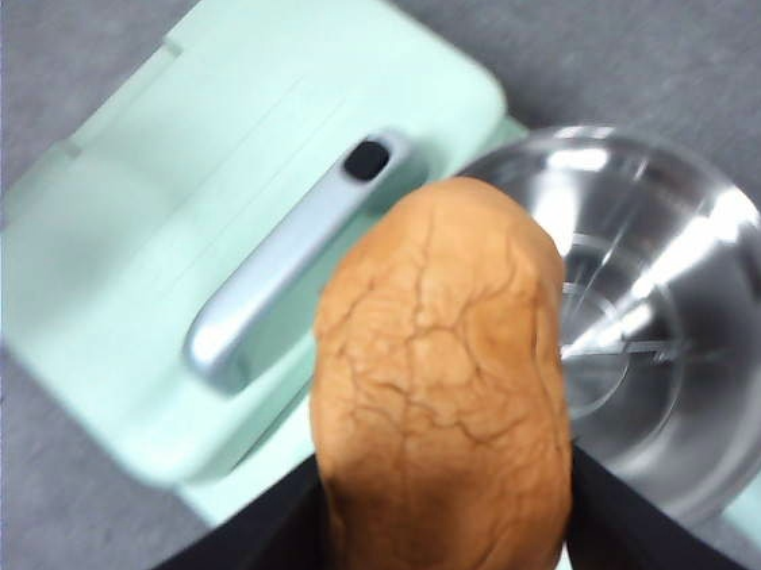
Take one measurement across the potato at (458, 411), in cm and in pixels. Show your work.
Physical size ≈ 4.3 cm
Edge pixels: (313, 418), (565, 407)
Size in the image = √((565 − 313)² + (418 − 407)²) = 252 px
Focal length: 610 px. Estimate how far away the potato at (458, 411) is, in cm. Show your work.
Distance = focal length × physical size / size in the image = 610 × 4.3 / 252 = 10.4 cm
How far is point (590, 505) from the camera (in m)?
0.097
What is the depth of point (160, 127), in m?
0.312
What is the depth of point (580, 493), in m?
0.102
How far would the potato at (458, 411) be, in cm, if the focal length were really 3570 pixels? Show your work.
Distance = focal length × physical size / size in the image = 3570 × 4.3 / 252 = 60.9 cm
